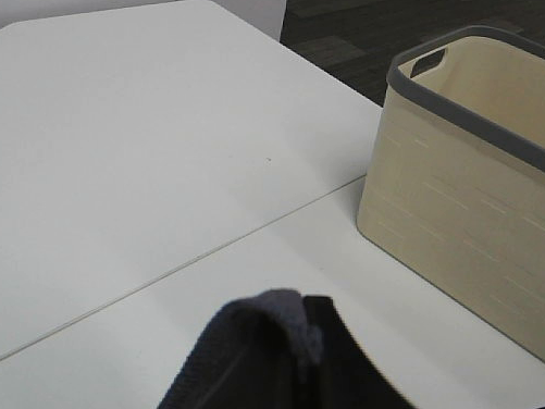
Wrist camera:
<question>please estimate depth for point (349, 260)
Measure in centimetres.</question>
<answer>60.3</answer>
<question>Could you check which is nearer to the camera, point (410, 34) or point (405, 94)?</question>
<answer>point (405, 94)</answer>
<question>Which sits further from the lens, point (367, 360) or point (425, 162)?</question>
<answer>point (425, 162)</answer>
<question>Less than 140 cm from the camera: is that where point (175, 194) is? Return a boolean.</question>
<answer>True</answer>
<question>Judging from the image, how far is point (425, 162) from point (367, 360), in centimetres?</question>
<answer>46.1</answer>
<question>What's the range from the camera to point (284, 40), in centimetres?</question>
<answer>272.6</answer>
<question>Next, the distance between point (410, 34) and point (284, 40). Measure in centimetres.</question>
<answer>81.3</answer>
